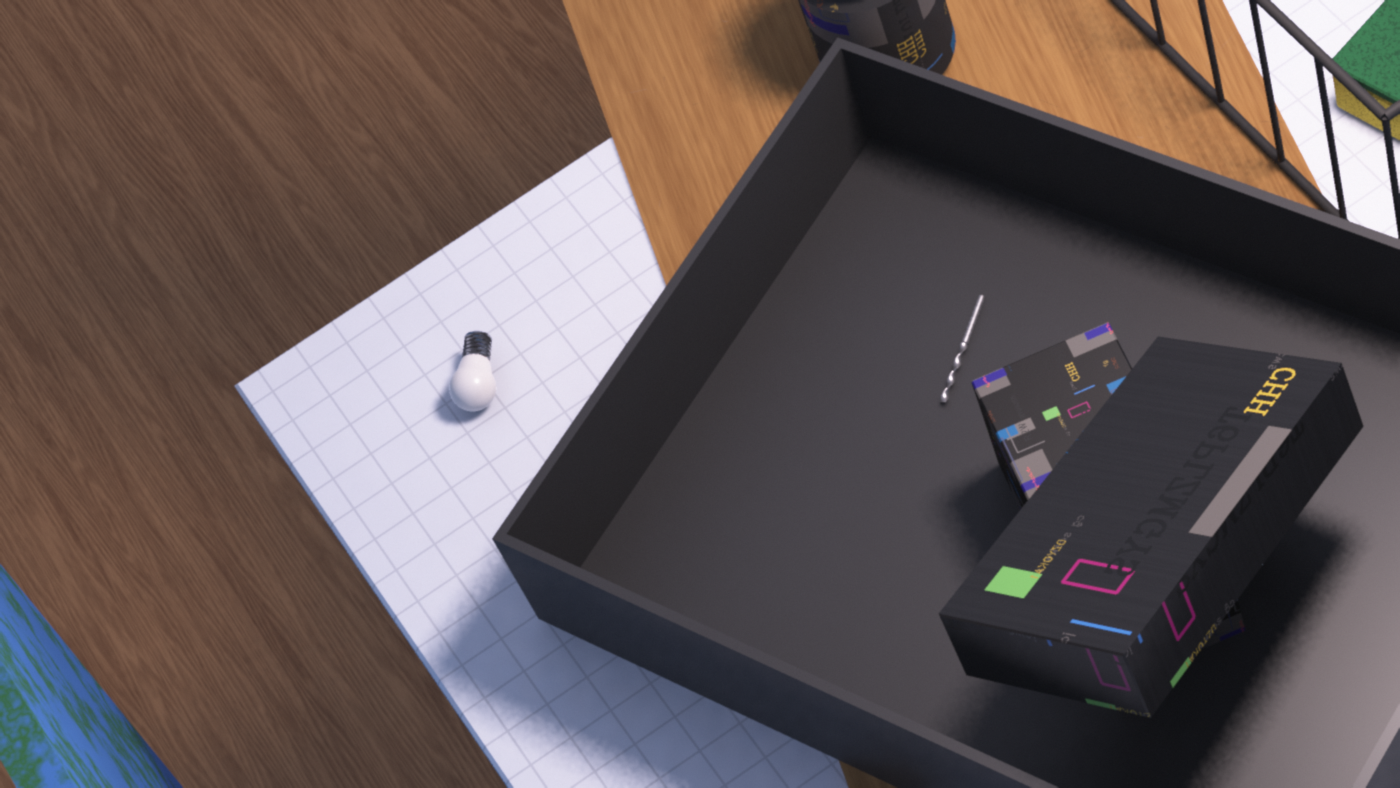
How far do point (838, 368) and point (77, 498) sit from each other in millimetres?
1070

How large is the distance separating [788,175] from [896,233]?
63 mm

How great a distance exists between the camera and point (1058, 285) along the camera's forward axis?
167.5 cm

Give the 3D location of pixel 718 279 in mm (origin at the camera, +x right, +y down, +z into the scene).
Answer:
(9, -53, 1669)

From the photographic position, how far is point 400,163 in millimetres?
2706

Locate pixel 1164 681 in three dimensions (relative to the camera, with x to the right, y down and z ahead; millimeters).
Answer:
(186, 115, 1433)

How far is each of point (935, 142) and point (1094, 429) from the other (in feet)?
0.777

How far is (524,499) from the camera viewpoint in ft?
5.234

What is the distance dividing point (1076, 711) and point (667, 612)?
0.601ft

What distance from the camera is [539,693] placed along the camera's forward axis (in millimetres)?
1630

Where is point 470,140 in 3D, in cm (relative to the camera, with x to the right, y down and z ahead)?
(-17.3, -19.2, 270.2)

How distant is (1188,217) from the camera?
163.6cm

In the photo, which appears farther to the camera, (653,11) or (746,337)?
(653,11)

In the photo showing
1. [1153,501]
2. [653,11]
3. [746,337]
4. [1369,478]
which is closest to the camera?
[1153,501]

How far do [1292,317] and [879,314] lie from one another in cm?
19.4

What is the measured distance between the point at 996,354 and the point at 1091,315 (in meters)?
0.048

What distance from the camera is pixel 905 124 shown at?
1.716 metres

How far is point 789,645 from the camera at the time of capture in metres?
1.606

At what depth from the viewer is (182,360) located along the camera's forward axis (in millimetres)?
2656

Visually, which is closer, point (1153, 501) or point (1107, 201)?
point (1153, 501)

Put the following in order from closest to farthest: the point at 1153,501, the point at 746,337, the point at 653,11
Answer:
the point at 1153,501
the point at 746,337
the point at 653,11

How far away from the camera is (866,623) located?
1603mm
